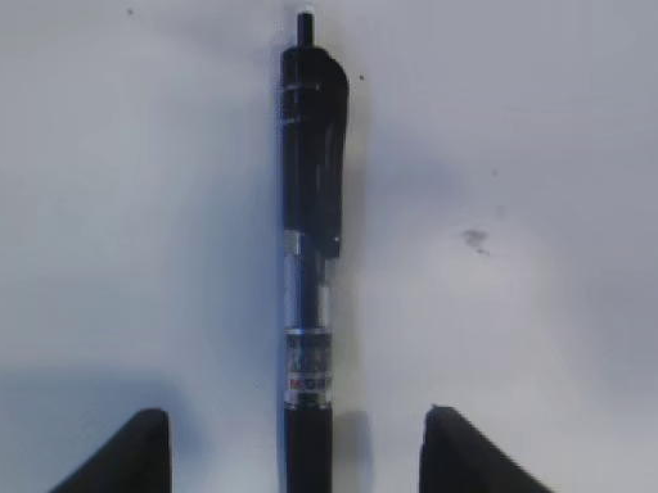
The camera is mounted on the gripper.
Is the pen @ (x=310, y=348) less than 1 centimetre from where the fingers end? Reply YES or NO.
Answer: NO.
